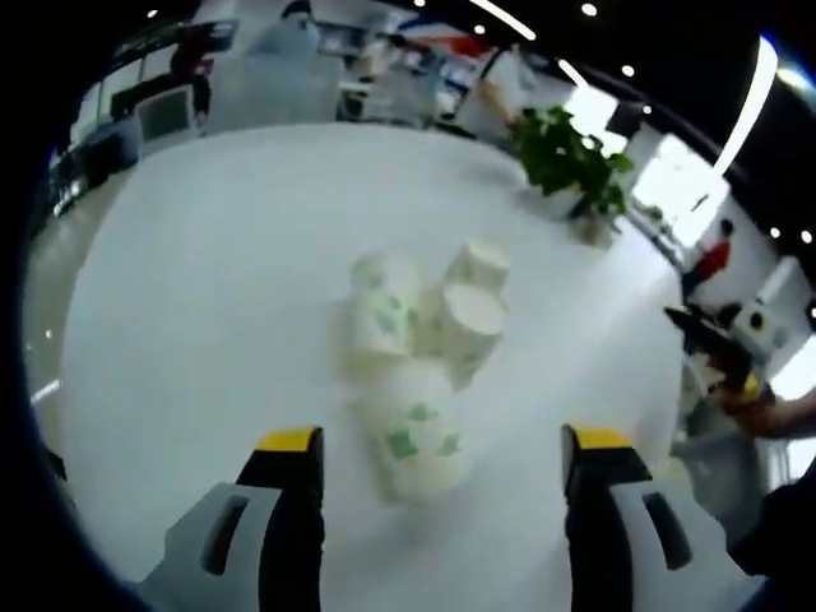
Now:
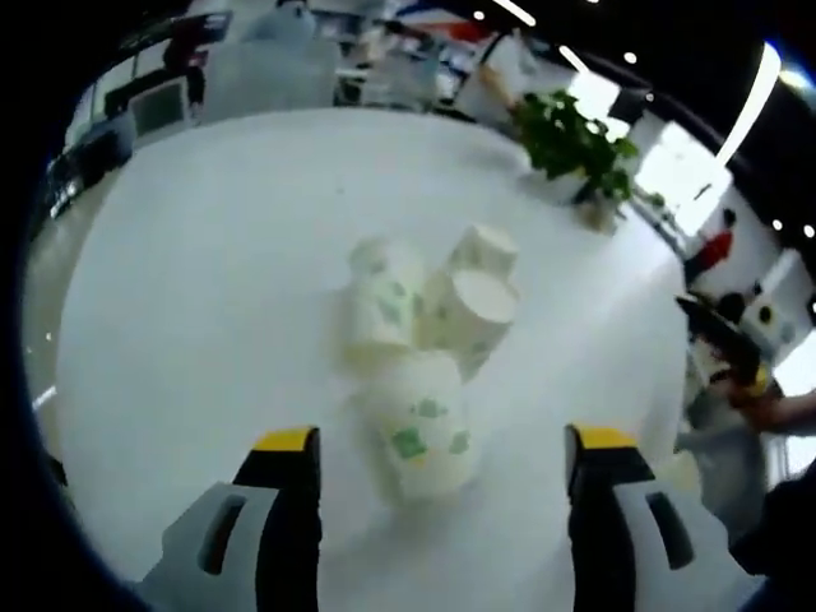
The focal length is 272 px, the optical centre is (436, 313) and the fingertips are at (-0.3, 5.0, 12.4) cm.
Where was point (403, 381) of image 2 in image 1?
[397, 388]
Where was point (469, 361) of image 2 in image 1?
[460, 370]
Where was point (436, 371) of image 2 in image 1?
[428, 379]
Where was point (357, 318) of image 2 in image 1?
[356, 329]
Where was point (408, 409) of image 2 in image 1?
[401, 414]
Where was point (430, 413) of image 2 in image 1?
[420, 417]
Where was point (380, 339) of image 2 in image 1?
[377, 349]
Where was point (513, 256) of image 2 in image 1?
[505, 272]
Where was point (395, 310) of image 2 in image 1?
[392, 322]
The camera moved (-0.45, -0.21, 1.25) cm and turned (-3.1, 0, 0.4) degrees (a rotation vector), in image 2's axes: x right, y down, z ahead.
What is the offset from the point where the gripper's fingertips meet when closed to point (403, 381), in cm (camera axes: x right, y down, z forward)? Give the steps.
Match in image 1: (397, 388)
Lens distortion: small
With the camera's turn undone = (397, 388) rotated by (3.1, 0, -0.4) degrees = (398, 373)
Shift in y = 373 - 381 = -8 px, too small to triangulate
Depth by eye ≈ 14.9 cm
Right of the camera = (x - centre x) × depth / focal length = (403 - 436) × 14.9 / 272 = -1.8 cm
Down from the camera = (y - centre y) × depth / focal length = (381 - 313) × 14.9 / 272 = 3.7 cm
Offset = (right, down, depth) - fingertips = (-1.8, 3.7, 14.9) - (-0.3, 5.0, 12.4) = (-1.5, -1.3, 2.5) cm
Would the fingertips close on that exact spot? no
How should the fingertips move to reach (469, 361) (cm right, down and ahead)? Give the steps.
Match in image 1: (460, 370)
Lens distortion: small
With the camera's turn undone = (460, 370) rotated by (3.1, 0, -0.4) degrees = (460, 355)
Shift in x = 460 - 469 = -9 px, too small to triangulate
Depth by eye ≈ 19.8 cm
Right of the camera = (x - centre x) × depth / focal length = (469 - 436) × 19.8 / 272 = 2.4 cm
Down from the camera = (y - centre y) × depth / focal length = (361 - 313) × 19.8 / 272 = 3.5 cm
Offset = (right, down, depth) - fingertips = (2.4, 3.5, 19.8) - (-0.3, 5.0, 12.4) = (2.7, -1.5, 7.4) cm
Would the fingertips close on that exact spot? no
